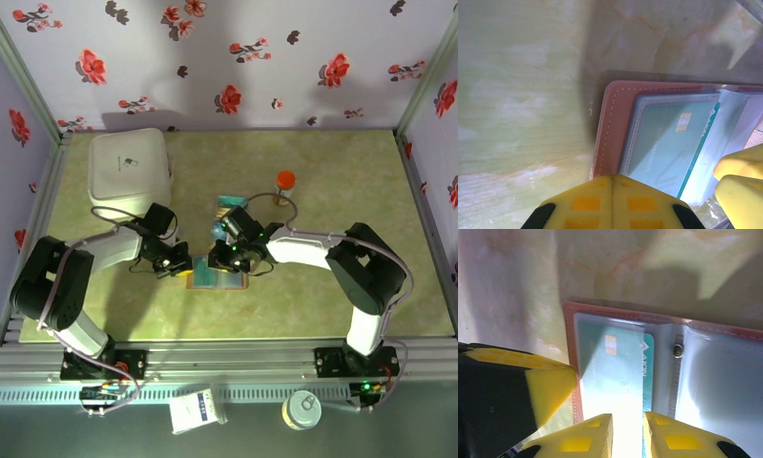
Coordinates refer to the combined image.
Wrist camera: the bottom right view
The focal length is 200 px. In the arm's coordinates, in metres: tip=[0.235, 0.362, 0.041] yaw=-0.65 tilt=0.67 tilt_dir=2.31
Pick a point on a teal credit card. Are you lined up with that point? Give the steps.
Teal credit card: pixel (613, 369)
Going straight down, the gripper lands at: (648, 404)
Error right in the picture ≈ -0.022 m
Error up in the picture ≈ 0.014 m
Picture right, in the arm's axes = (cos(yaw), sin(yaw)) = (cos(-0.65), sin(-0.65)) = (0.796, -0.605)
Picture up, in the arm's axes = (-sin(yaw), cos(yaw)) = (0.605, 0.796)
Move = error right × picture right + error up × picture up = -0.022 × (0.796, -0.605) + 0.014 × (0.605, 0.796) = (-0.009, 0.024) m
New position = tip + move = (0.235, 0.362) + (-0.009, 0.024) = (0.226, 0.386) m
Distance to move = √((-0.009)² + 0.024²) = 0.026 m
Lined up (within 0.02 m)? 0.026 ≥ 0.02, so no
